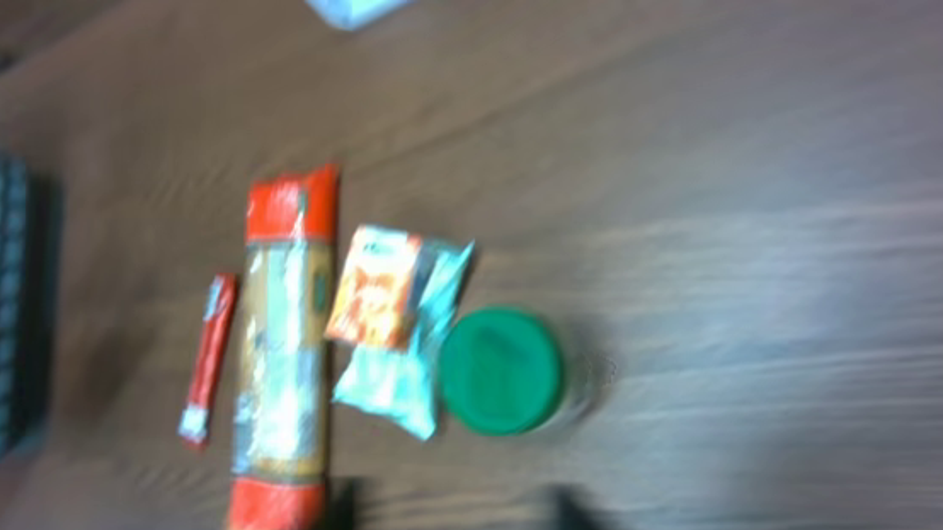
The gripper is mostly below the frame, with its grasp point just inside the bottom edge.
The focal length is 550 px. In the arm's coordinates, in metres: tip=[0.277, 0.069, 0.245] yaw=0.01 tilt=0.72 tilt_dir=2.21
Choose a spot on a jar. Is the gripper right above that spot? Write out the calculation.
Jar: at (516, 382)
Spot straight below the gripper: (656, 418)
Error right in the picture: about -0.053 m
Error up in the picture: about 0.021 m
Picture right, in the arm's axes = (cos(yaw), sin(yaw)) = (cos(0.01), sin(0.01)) = (1.000, 0.010)
Picture up, in the arm's axes = (-sin(yaw), cos(yaw)) = (-0.010, 1.000)
Move = error right * picture right + error up * picture up = -0.053 * (1.000, 0.010) + 0.021 * (-0.010, 1.000) = (-0.053, 0.020) m
Goal = tip + move = (0.277, 0.069) + (-0.053, 0.020) = (0.224, 0.089) m
Distance to move = sqrt((-0.053)^2 + 0.020^2) = 0.057 m
Lined up (within 0.02 m)? 0.057 >= 0.02, so no
